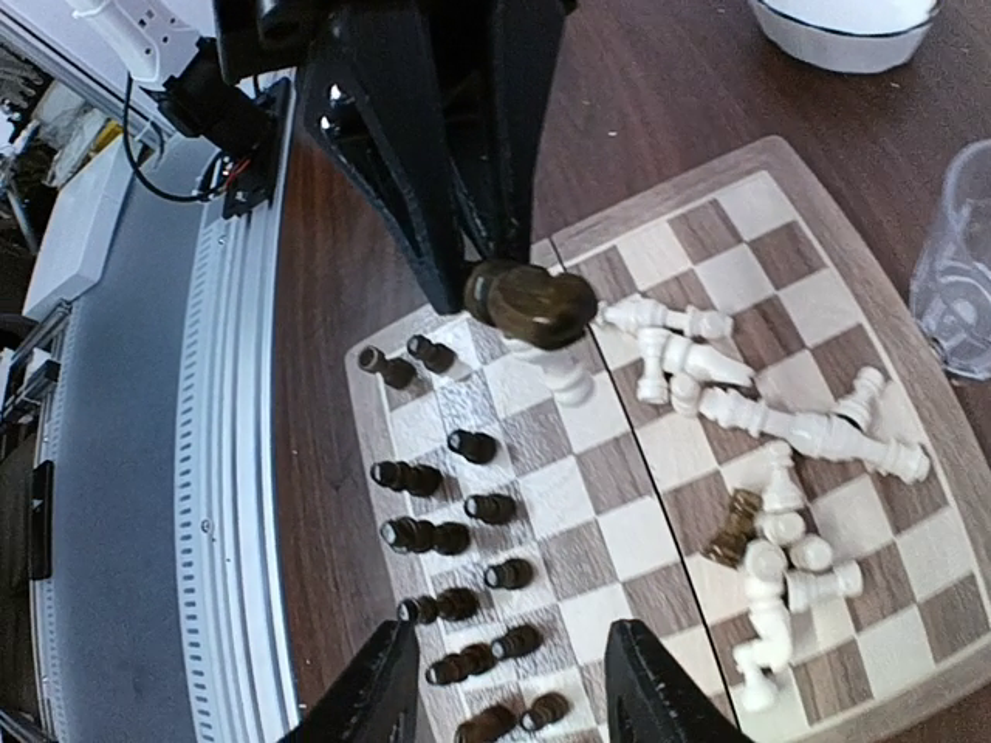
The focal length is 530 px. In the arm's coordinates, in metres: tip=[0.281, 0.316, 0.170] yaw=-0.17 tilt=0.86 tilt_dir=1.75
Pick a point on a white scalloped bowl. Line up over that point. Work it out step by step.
White scalloped bowl: pixel (830, 50)
Where the gripper would land: (627, 600)
Offset right in the image ≈ 0.171 m
Offset up in the image ≈ 0.285 m
Image right, in the arm's axes = (cos(yaw), sin(yaw)) = (cos(-0.17), sin(-0.17)) = (0.986, -0.169)
Image up, in the arm's axes = (-sin(yaw), cos(yaw)) = (0.169, 0.986)
Move = offset right × image right + offset up × image up = 0.171 × (0.986, -0.169) + 0.285 × (0.169, 0.986) = (0.217, 0.252) m
Goal = tip + move = (0.281, 0.316) + (0.217, 0.252) = (0.498, 0.568) m
Length of the move = √(0.217² + 0.252²) = 0.333 m
Lined up already (within 0.02 m)? 0.333 ≥ 0.02, so no
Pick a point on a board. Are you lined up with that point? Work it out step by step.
Board: pixel (621, 483)
Where the gripper would land: (627, 600)
Offset right in the image ≈ 0.001 m
Offset up in the image ≈ 0.052 m
Image right, in the arm's axes = (cos(yaw), sin(yaw)) = (cos(-0.17), sin(-0.17)) = (0.986, -0.169)
Image up, in the arm's axes = (-sin(yaw), cos(yaw)) = (0.169, 0.986)
Move = offset right × image right + offset up × image up = 0.001 × (0.986, -0.169) + 0.052 × (0.169, 0.986) = (0.010, 0.051) m
Goal = tip + move = (0.281, 0.316) + (0.010, 0.051) = (0.291, 0.367) m
Length of the move = √(0.010² + 0.051²) = 0.052 m
Lined up (within 0.02 m)? 0.052 ≥ 0.02, so no
